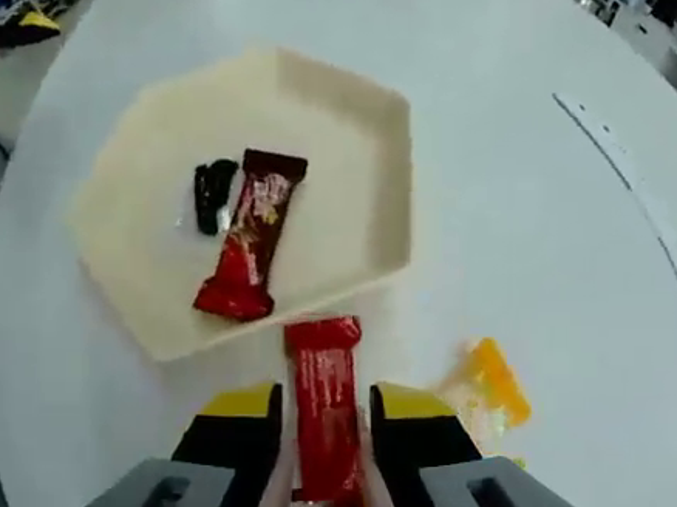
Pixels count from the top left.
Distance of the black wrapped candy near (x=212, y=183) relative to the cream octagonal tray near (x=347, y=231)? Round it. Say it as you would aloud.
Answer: Eight centimetres.
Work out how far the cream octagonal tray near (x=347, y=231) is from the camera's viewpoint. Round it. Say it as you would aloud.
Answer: Seventeen centimetres.
